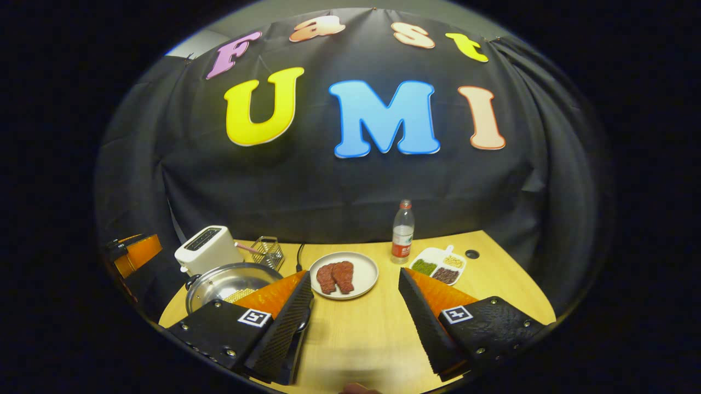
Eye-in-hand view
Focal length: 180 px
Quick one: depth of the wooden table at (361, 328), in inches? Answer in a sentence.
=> The wooden table at (361, 328) lies at roughly 11.5in from the camera.
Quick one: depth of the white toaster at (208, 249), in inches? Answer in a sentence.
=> The white toaster at (208, 249) lies at roughly 13.2in from the camera.
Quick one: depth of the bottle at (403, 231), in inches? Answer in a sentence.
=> The bottle at (403, 231) lies at roughly 18.5in from the camera.
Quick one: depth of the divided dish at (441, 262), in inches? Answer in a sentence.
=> The divided dish at (441, 262) lies at roughly 17.8in from the camera.
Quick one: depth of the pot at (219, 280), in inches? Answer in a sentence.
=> The pot at (219, 280) lies at roughly 12.0in from the camera.
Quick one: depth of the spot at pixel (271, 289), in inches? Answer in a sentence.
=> The spot at pixel (271, 289) lies at roughly 4.0in from the camera.
